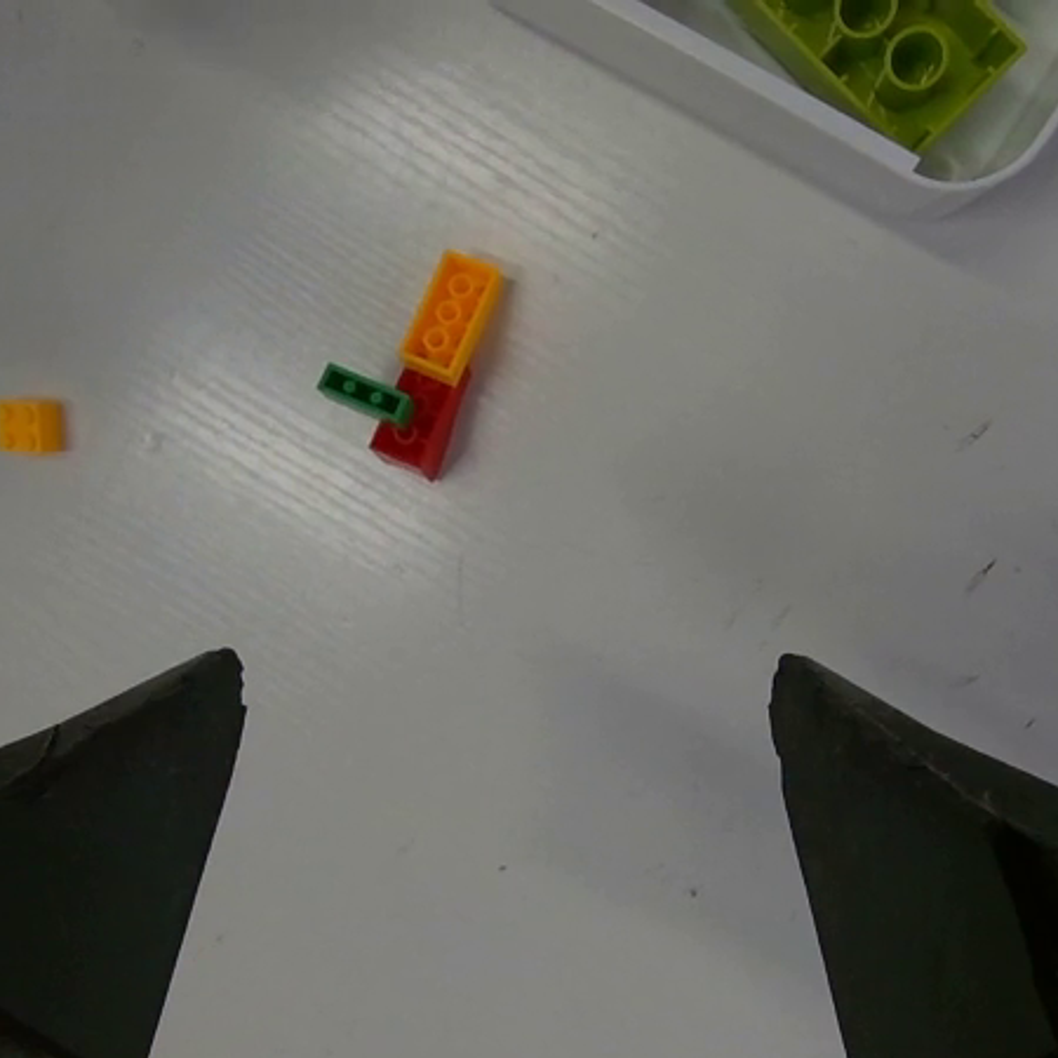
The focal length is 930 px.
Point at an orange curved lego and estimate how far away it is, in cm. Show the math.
Position in the image: (461, 295)
Endpoints: (426, 376), (479, 260)
Apparent size = sqrt((479 - 426)^2 + (376 - 260)^2) = 128 px
True size ≈ 3.4 cm
Distance = focal length * true size / apparent size = 930 * 3.4 / 128 = 24.7 cm
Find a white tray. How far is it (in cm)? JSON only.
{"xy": [682, 48], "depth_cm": 19.3}
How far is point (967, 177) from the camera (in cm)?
22.0
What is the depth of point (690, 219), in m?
0.24
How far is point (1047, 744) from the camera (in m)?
0.24
